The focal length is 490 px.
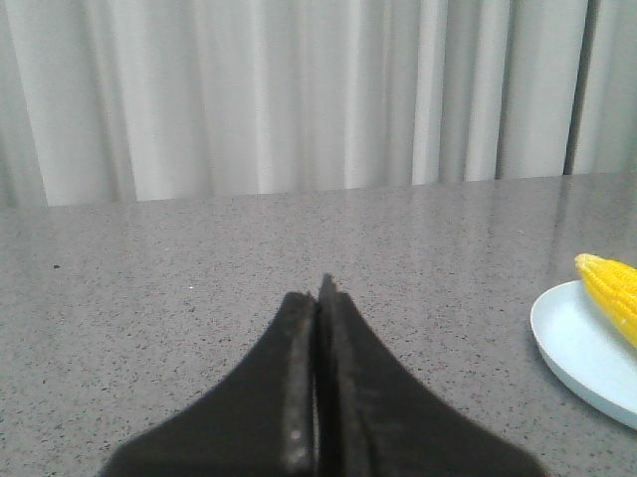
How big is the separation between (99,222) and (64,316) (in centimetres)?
24.3

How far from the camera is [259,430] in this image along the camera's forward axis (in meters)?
0.06

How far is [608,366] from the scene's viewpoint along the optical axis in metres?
0.35

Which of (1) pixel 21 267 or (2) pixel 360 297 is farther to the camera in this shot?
(1) pixel 21 267

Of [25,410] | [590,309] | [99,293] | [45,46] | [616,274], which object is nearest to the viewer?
[25,410]

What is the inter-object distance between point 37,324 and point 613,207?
0.68 m

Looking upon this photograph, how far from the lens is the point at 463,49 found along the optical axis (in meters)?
0.71

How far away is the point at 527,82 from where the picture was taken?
74.0 centimetres

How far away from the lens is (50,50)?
0.65 m

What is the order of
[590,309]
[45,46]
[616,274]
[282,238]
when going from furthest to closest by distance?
[45,46] → [282,238] → [590,309] → [616,274]

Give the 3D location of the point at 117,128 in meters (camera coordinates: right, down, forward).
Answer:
(-0.293, -0.128, 0.714)

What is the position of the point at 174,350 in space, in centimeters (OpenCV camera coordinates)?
(-11.3, 10.5, 38.4)

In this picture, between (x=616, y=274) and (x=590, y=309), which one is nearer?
(x=616, y=274)

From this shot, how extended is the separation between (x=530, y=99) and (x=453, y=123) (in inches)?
4.72

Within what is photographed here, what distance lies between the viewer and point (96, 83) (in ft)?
2.27

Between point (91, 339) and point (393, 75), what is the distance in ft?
1.74

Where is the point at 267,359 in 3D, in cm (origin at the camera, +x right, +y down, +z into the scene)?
(-0.9, 2.5, 8.6)

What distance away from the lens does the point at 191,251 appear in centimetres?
55.5

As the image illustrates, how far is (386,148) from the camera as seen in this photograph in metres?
0.76

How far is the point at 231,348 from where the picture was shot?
0.38 meters

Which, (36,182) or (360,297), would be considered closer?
(360,297)

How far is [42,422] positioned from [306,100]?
52.8 cm

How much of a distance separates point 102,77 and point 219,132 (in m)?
0.18
